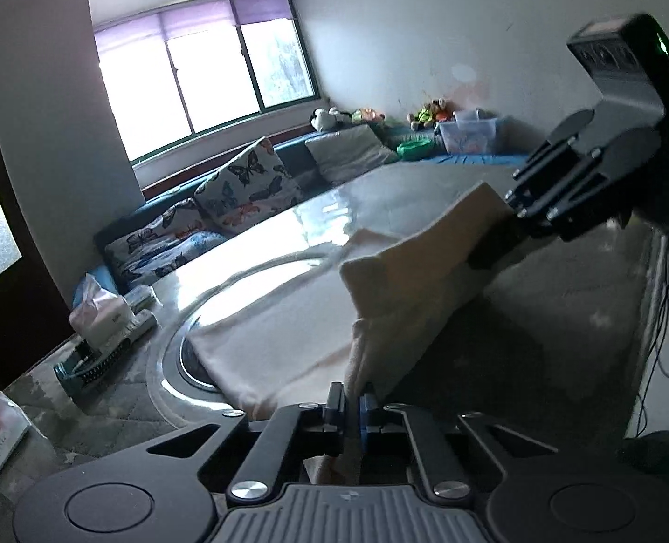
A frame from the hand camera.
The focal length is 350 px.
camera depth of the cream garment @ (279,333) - 1.1 ft.
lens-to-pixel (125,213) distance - 6.1 ft.
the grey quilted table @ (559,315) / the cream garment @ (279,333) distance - 0.9 ft.
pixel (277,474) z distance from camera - 0.2 ft.
